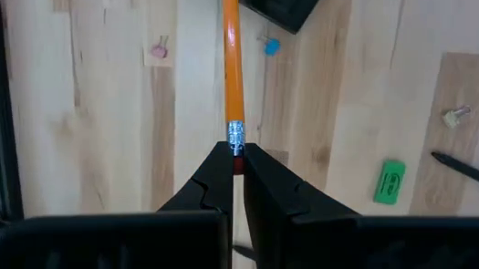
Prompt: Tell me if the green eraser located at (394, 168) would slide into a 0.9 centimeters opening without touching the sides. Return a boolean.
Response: False

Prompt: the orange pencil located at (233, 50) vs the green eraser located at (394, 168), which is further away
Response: The green eraser, I'd say.

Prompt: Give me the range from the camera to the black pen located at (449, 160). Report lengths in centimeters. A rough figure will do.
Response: Around 29 centimeters.

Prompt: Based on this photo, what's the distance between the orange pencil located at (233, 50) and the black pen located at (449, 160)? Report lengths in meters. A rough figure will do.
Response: approx 0.29 meters

